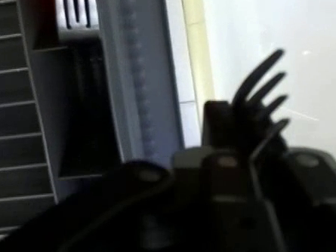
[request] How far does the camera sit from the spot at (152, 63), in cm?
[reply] 47.4 cm
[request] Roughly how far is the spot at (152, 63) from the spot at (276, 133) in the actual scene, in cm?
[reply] 33.5 cm
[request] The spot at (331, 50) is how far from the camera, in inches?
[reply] 27.1 in
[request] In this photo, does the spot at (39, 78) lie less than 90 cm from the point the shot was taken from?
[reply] Yes
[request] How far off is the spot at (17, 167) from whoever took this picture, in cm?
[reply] 50.6 cm
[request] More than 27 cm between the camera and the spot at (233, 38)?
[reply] Yes
